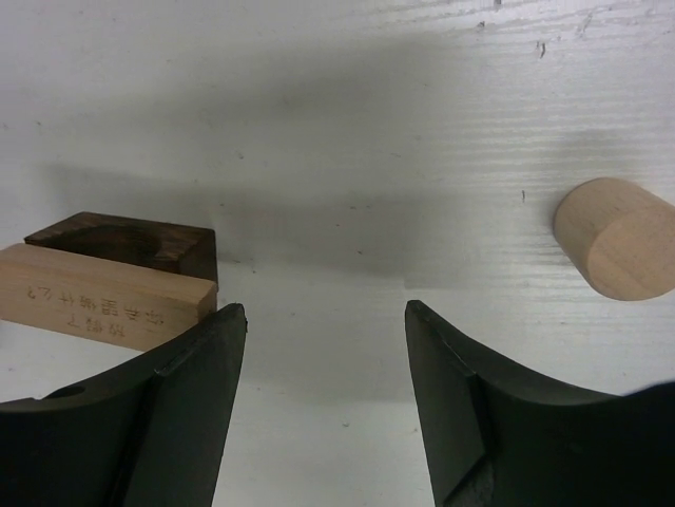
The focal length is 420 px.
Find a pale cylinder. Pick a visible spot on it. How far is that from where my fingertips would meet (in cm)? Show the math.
Where the fingertips would meet: pixel (324, 310), depth ~ 14.9 cm
Pale cylinder: pixel (617, 238), depth ~ 10.9 cm
Ahead = object depth - fingertip depth = 10.9 - 14.9 = -4.0 cm
Right of the fingertips ~ 7.9 cm
Down from the fingertips ~ -2.4 cm
Straight-line distance = sqrt(ahead**2 + right**2 + down**2) = sqrt((-4.0)**2 + 7.9**2 + (-2.4)**2) = 9.2 cm
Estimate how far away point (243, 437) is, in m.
0.211
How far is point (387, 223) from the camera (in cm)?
14.9
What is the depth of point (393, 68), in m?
0.128
